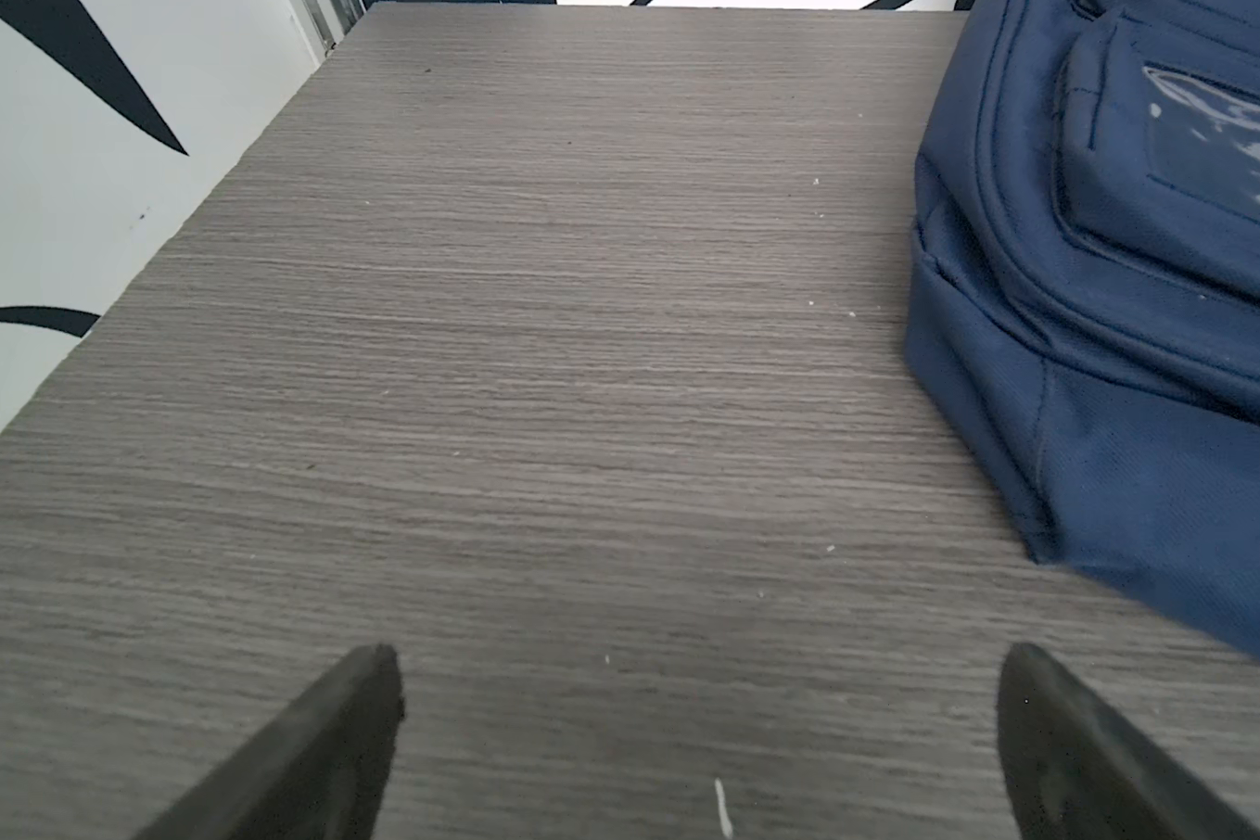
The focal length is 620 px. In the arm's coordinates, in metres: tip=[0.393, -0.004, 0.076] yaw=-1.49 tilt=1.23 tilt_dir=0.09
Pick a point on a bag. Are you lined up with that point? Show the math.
Bag: at (1231, 313)
Where the gripper would land if lowered vertically: (687, 783)
Gap right in the image ≈ 0.133 m
Gap up in the image ≈ 0.076 m
Image right, in the arm's axes = (cos(yaw), sin(yaw)) = (cos(-1.49), sin(-1.49)) = (0.081, -0.997)
Image up, in the arm's axes = (-sin(yaw), cos(yaw)) = (0.997, 0.081)
Move = gap right × image right + gap up × image up = 0.133 × (0.081, -0.997) + 0.076 × (0.997, 0.081) = (0.087, -0.126) m
Target = tip + move = (0.393, -0.004) + (0.087, -0.126) = (0.480, -0.130) m
Distance to move = √(0.087² + (-0.126)²) = 0.153 m
Lined up (within 0.02 m)? 0.153 ≥ 0.02, so no
